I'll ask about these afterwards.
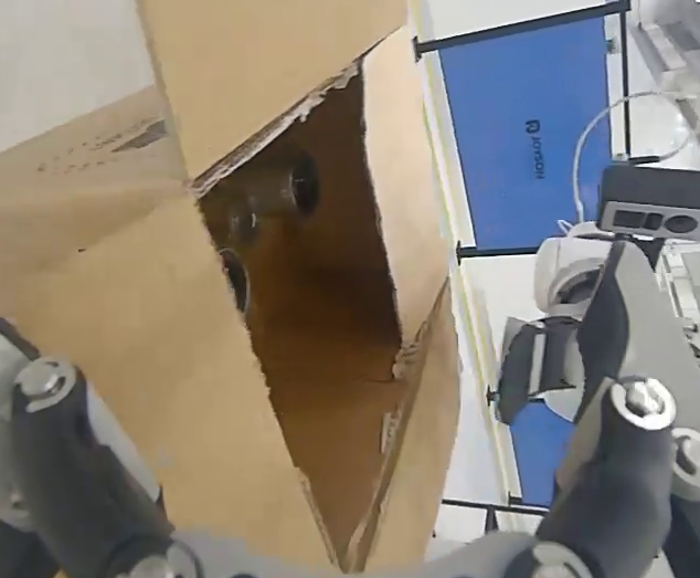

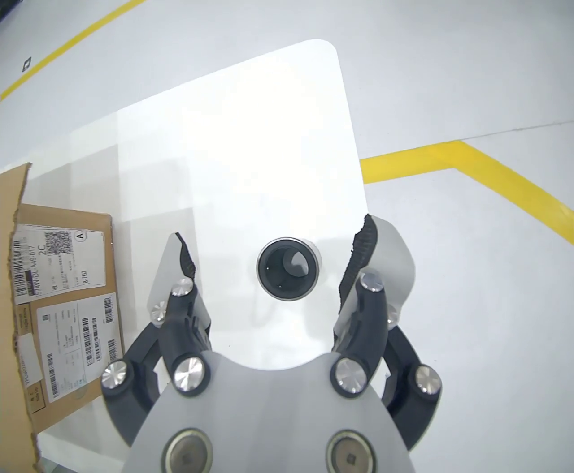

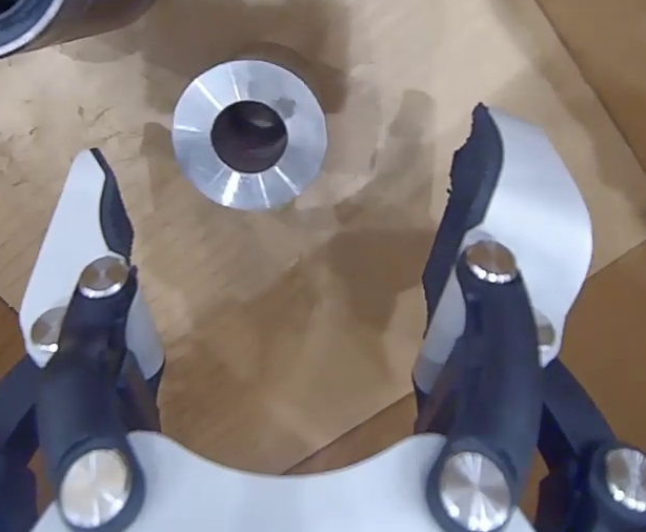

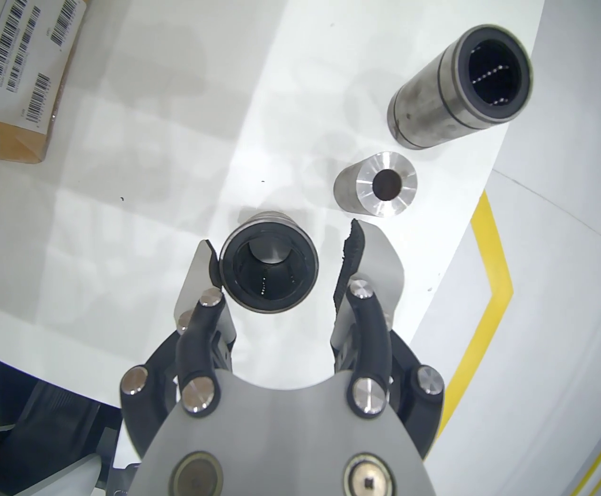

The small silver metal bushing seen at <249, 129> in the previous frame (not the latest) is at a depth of 125 mm.
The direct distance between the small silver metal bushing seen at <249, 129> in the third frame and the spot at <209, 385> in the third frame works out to 122 mm.
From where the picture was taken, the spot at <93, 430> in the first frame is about 82 mm away.
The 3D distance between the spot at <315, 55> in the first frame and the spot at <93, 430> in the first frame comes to 190 mm.
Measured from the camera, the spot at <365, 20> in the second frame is 876 mm away.
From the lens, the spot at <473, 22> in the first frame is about 2739 mm away.
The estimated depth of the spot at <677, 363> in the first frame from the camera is 97 mm.
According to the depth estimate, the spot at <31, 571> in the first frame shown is 85 mm from the camera.
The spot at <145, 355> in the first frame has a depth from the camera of 159 mm.
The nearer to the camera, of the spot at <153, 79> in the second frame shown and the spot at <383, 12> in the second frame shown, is the spot at <383, 12> in the second frame shown.
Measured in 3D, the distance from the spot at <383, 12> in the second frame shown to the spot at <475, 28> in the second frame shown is 388 mm.
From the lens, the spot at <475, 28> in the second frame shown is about 749 mm away.
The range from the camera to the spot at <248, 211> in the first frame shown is 377 mm.
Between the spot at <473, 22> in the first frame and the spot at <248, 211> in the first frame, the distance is 2845 mm.
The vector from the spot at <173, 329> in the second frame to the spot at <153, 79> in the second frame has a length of 1522 mm.
